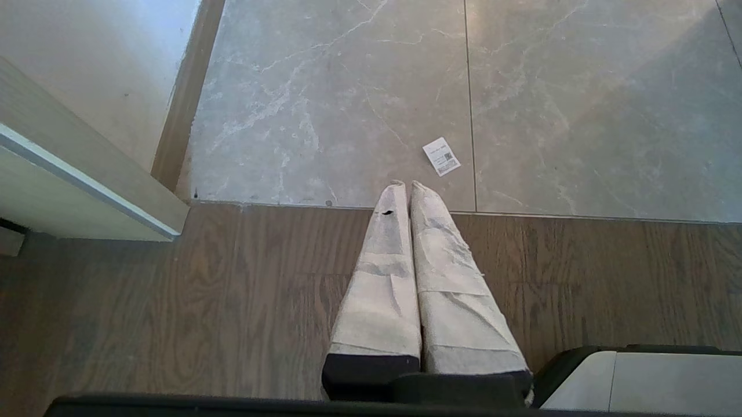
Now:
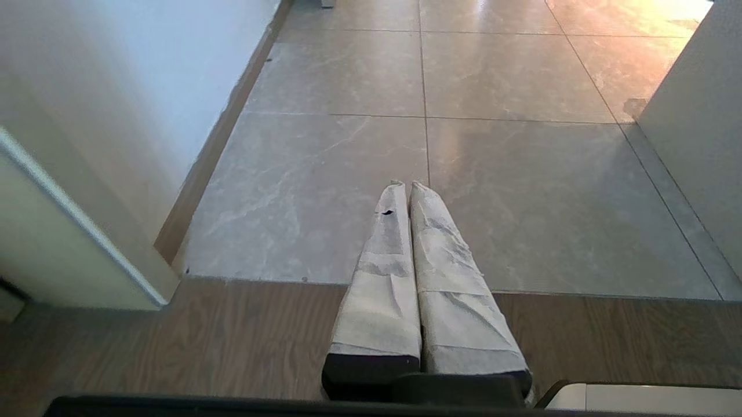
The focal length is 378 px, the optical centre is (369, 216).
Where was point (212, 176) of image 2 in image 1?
[207, 75]
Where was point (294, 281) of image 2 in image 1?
[317, 206]
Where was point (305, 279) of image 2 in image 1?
[329, 203]
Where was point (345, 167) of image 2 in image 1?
[367, 60]
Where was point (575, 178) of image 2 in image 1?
[647, 72]
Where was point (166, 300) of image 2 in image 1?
[177, 231]
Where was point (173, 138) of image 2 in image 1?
[151, 29]
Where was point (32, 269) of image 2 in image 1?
[17, 206]
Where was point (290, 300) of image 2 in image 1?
[314, 227]
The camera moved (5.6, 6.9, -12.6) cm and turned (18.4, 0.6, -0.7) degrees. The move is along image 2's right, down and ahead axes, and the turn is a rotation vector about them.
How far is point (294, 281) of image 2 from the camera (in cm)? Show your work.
In image 1: (317, 206)
Lens distortion: small
With the camera's turn undone = (317, 206) rotated by (-18.4, -0.6, 0.7) degrees = (310, 330)
Disparity in y = 330 − 281 = 49 px
Pixels from centre = 330 − 216 = 114 px
Depth = (focal length × move down − pixels from centre × move ahead) / disparity = (378 × 6.9 − 114 × (-12.6)) / 49 = (2608.2 − (-1436.4)) / 49 = 4044.6 / 49 = 82.5 cm
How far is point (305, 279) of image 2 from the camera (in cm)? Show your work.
In image 1: (329, 203)
Lens distortion: small
With the camera's turn undone = (329, 203) rotated by (-18.4, -0.6, 0.7) degrees = (323, 327)
Disparity in y = 327 − 279 = 48 px
Pixels from centre = 327 − 216 = 111 px
Depth = (focal length × move down − pixels from centre × move ahead) / disparity = (378 × 6.9 − 111 × (-12.6)) / 48 = (2608.2 − (-1398.6)) / 48 = 4006.8 / 48 = 83.5 cm
